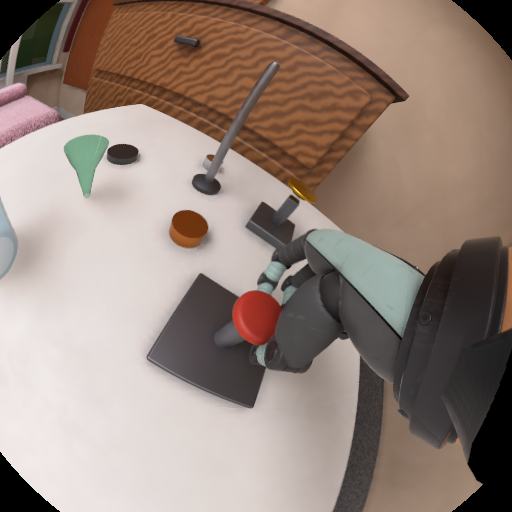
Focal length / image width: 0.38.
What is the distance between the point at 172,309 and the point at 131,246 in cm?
8.7

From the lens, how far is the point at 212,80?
41.1 centimetres

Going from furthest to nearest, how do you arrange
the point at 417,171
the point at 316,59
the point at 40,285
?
the point at 417,171
the point at 316,59
the point at 40,285

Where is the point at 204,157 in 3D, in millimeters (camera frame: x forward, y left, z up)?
(385, 115, 220)

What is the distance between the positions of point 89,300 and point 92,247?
0.06 m

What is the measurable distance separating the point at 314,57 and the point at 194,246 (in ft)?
1.88

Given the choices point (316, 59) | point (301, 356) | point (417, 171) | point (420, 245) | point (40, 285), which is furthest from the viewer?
point (420, 245)

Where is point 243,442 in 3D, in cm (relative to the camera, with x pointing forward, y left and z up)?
(12.5, 1.2, -18.0)

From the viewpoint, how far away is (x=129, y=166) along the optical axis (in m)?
0.25

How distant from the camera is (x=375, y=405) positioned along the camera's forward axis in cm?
106.4

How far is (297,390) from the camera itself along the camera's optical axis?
18.8 centimetres

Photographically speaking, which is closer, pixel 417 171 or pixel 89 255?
pixel 89 255

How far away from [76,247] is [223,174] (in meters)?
0.31

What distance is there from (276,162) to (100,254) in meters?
0.53

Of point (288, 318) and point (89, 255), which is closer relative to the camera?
point (288, 318)

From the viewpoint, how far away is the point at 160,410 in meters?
0.11

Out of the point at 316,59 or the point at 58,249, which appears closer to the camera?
the point at 58,249

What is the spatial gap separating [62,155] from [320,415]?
561mm

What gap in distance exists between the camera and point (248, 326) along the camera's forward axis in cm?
11.6

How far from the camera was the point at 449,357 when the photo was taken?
0.02m

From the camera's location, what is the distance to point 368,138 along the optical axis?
774mm

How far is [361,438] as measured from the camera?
32.24 inches

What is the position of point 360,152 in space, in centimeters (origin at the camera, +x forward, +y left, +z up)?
(83.9, -56.4, 55.8)
